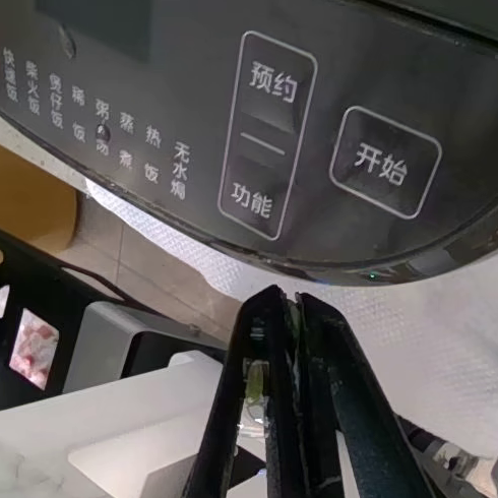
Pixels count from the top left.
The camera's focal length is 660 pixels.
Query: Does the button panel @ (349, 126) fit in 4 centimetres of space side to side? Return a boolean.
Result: True
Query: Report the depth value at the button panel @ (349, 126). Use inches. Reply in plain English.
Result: The button panel @ (349, 126) sits 5.4 inches from the camera.
